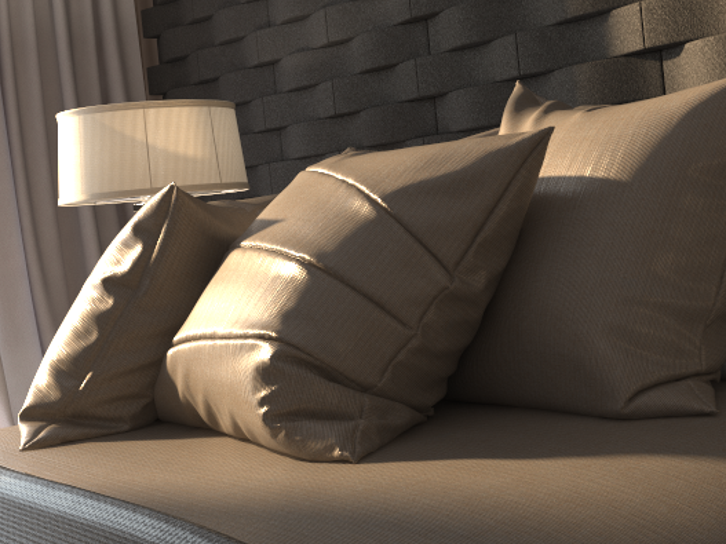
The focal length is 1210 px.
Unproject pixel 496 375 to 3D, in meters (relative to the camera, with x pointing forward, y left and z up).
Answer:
(1.72, -0.19, -0.15)

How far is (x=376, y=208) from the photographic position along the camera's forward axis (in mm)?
1644

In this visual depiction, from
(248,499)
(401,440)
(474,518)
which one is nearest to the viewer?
(474,518)

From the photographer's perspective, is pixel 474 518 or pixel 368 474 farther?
pixel 368 474

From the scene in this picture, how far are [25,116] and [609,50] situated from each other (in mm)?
2356

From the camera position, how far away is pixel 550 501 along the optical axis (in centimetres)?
123

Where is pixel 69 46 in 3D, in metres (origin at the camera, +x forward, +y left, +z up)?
(4.27, 0.96, 0.76)

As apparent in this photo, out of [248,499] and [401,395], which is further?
[401,395]

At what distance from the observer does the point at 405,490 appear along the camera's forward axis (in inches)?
52.0

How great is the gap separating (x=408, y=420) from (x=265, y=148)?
2298mm

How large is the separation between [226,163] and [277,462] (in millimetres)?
1674

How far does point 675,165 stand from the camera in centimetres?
159

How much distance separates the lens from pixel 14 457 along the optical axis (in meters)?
1.89

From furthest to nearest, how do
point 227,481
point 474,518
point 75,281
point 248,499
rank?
point 75,281 → point 227,481 → point 248,499 → point 474,518

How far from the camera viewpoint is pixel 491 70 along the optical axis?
2853 millimetres

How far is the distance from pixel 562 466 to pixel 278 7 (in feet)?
8.26

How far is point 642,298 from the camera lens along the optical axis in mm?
1558

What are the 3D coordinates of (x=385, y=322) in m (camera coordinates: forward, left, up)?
(1.60, -0.03, -0.07)

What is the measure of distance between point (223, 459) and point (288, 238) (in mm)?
301

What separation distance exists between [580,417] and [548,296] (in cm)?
17

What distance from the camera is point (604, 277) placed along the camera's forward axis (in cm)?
158

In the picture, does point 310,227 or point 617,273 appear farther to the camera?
point 310,227

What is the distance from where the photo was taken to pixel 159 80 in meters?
4.35
